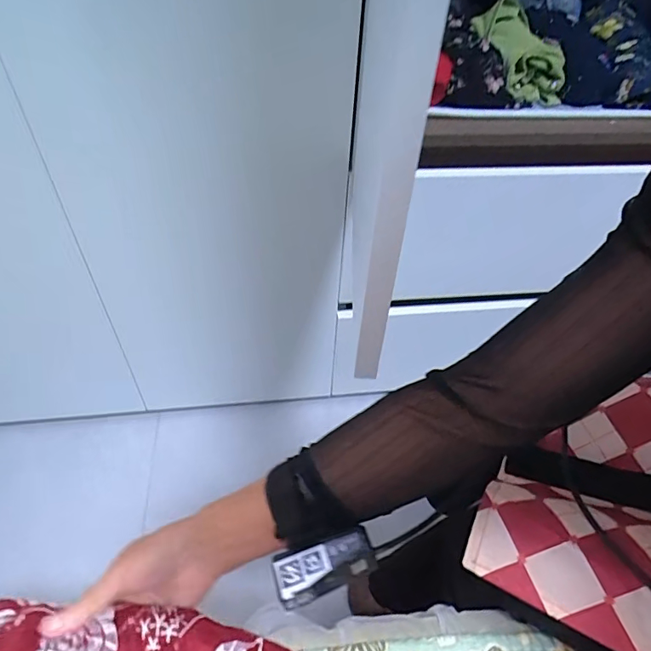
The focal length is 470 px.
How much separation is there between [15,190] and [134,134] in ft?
1.28

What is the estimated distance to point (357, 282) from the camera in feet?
2.73

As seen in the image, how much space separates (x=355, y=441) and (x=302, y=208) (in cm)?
39.4

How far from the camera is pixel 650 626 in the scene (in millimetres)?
317

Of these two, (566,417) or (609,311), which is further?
(566,417)

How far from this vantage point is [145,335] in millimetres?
709

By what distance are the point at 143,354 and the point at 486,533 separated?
0.56 m

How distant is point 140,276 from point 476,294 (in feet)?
1.82

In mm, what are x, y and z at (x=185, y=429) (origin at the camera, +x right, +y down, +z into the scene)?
(-282, 210, 962)

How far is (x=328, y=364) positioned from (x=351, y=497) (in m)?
0.57

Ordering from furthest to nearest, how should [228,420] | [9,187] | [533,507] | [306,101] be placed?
[228,420] → [9,187] → [306,101] → [533,507]

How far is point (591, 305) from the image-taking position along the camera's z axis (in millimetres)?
245

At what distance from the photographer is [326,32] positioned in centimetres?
45.0

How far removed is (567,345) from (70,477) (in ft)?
2.96

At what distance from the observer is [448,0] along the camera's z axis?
647 millimetres

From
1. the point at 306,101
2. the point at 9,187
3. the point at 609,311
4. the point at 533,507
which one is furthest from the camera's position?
the point at 9,187

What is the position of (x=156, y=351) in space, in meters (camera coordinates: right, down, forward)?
(-0.262, 0.041, 0.737)

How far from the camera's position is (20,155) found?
630mm

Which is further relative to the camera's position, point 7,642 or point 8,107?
point 8,107

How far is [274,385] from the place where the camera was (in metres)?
0.91

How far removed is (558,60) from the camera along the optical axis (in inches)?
26.23

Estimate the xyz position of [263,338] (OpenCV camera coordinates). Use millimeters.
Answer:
(-105, 22, 805)

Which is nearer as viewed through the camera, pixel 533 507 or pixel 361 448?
pixel 361 448
